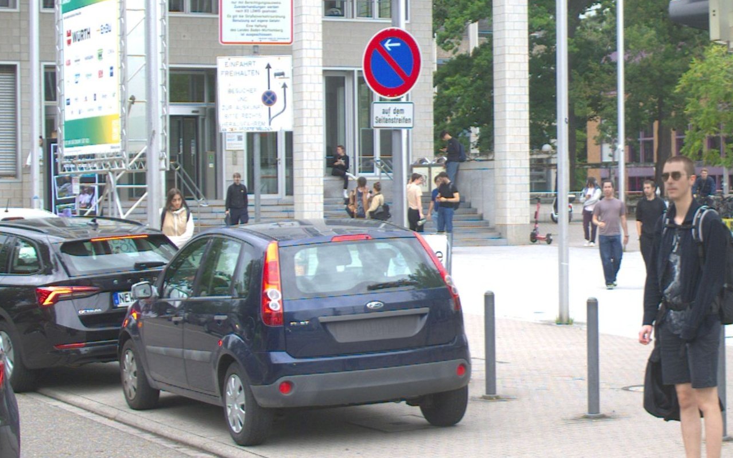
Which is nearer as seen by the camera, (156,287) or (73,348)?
(156,287)

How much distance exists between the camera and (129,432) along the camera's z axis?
14418 millimetres

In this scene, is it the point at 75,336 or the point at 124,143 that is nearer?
the point at 75,336

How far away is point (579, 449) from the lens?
12.4 metres

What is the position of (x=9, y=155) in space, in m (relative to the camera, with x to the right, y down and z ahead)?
(-8.94, -1.84, 49.29)

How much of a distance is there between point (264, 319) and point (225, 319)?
0.97ft

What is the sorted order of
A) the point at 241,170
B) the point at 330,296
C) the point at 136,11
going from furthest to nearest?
the point at 241,170, the point at 136,11, the point at 330,296

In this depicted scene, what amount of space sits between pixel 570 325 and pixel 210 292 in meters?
11.7

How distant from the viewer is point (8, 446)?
8137 mm

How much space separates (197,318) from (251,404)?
1.20 meters

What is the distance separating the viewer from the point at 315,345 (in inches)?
502

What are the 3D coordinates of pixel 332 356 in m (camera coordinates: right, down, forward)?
(-0.23, 0.82, 12.81)

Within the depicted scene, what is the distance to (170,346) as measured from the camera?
14.7 metres

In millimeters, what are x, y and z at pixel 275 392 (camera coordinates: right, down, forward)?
(-594, 1052, 12777)

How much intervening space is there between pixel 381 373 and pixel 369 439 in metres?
0.70

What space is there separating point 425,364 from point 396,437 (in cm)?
77

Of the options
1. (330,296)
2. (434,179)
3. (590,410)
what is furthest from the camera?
(434,179)

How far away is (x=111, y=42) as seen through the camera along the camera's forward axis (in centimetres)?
3096

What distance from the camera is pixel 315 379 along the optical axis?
41.7ft

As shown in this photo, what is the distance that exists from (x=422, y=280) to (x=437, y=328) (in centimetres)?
34

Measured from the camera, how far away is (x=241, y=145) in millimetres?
51449

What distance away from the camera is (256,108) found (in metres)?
51.6
